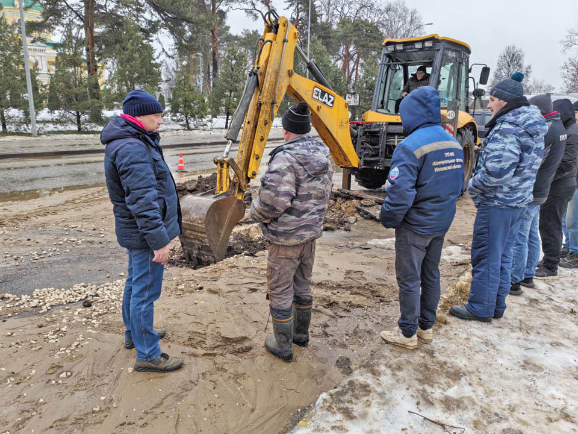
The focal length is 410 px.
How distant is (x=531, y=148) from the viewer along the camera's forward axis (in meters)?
3.64

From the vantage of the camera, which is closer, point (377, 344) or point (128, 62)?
point (377, 344)

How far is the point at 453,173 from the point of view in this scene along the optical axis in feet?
10.4

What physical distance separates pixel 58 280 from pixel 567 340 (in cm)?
531

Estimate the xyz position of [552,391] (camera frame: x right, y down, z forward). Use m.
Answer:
(1.91, 1.26, 2.94)

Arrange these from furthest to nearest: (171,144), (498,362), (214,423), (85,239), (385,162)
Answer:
1. (171,144)
2. (385,162)
3. (85,239)
4. (498,362)
5. (214,423)

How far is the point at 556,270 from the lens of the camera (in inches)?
197

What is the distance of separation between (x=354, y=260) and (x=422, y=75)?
4.32 m

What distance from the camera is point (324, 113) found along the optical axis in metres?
5.95

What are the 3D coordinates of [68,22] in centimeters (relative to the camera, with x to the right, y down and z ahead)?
(-1145, -1010, 2112)

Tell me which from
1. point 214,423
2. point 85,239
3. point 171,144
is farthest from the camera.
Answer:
point 171,144

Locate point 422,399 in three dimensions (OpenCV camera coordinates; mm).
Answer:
(933, 1272, 2828)

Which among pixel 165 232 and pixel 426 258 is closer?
pixel 165 232

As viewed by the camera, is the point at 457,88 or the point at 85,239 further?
the point at 457,88

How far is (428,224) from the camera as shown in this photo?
10.4 feet

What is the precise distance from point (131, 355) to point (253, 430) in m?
1.22

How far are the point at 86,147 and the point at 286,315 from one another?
1645cm

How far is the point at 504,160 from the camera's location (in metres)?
3.59

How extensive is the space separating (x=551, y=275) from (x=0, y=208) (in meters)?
9.17

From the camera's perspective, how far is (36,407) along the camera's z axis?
105 inches

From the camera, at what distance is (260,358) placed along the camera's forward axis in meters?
3.30

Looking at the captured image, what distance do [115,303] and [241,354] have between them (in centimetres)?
156

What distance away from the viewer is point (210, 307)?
4062 millimetres
